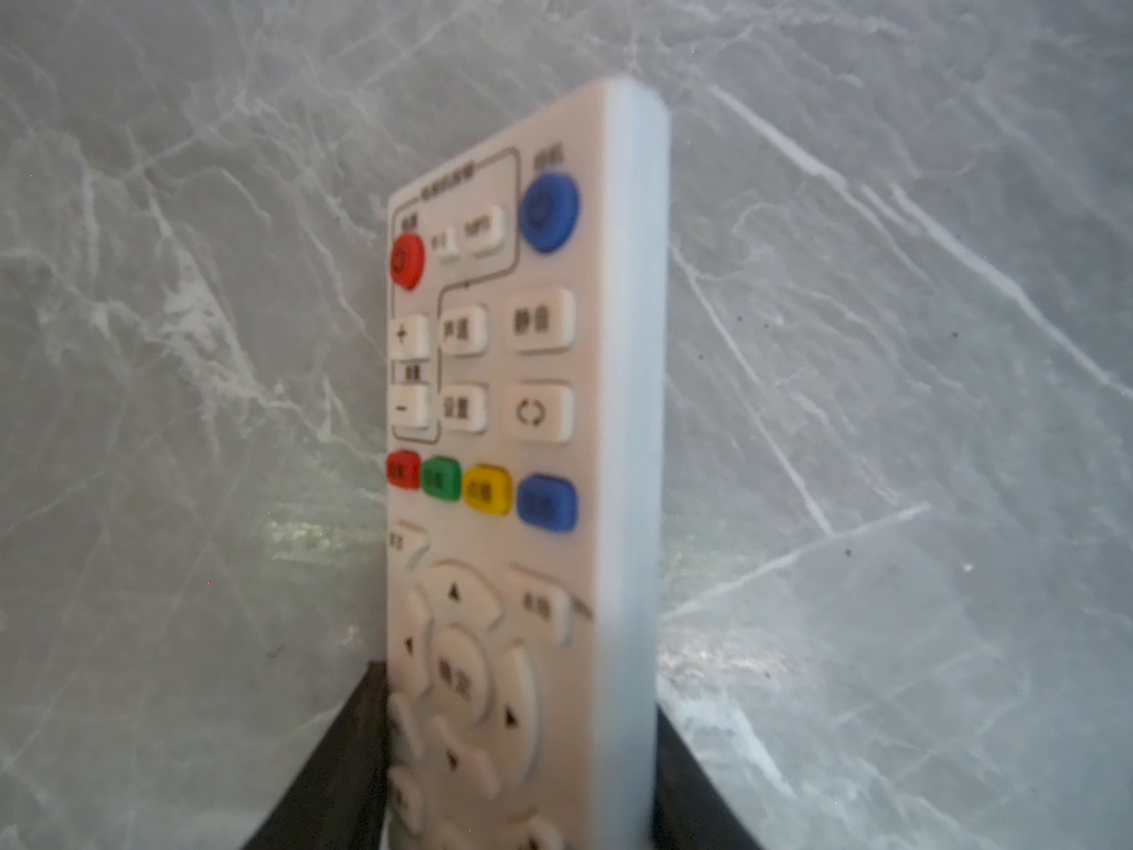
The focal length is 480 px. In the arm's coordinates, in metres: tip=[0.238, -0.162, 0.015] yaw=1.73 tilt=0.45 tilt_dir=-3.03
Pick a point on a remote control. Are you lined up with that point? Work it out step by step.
Remote control: pixel (529, 234)
Where the gripper would land: (495, 676)
Gap right in the image: about 0.003 m
Gap up in the image: about 0.071 m
Image right, in the arm's axes = (cos(yaw), sin(yaw)) = (cos(1.73), sin(1.73)) = (-0.159, 0.987)
Image up, in the arm's axes = (-sin(yaw), cos(yaw)) = (-0.987, -0.159)
Move = gap right * image right + gap up * image up = 0.003 * (-0.159, 0.987) + 0.071 * (-0.987, -0.159) = (-0.071, -0.008) m
New position = tip + move = (0.238, -0.162) + (-0.071, -0.008) = (0.167, -0.170) m
Length of the move = sqrt((-0.071)^2 + (-0.008)^2) = 0.071 m
Lined up (within 0.02 m)? 0.071 >= 0.02, so no
